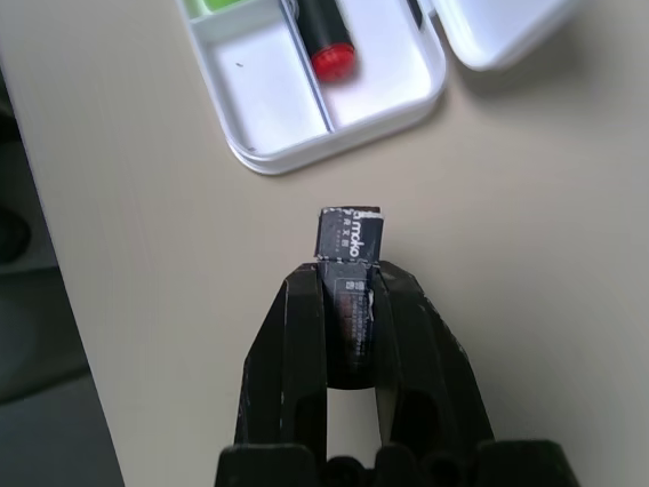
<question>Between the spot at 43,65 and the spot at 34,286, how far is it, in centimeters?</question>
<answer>20.6cm</answer>
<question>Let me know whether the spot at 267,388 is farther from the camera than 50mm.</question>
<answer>Yes</answer>
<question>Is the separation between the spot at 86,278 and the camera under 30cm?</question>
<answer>Yes</answer>
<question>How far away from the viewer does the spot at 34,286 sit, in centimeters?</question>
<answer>33.3cm</answer>
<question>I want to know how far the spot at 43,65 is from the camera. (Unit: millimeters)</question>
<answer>191mm</answer>
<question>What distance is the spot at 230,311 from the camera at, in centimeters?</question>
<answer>18.0cm</answer>
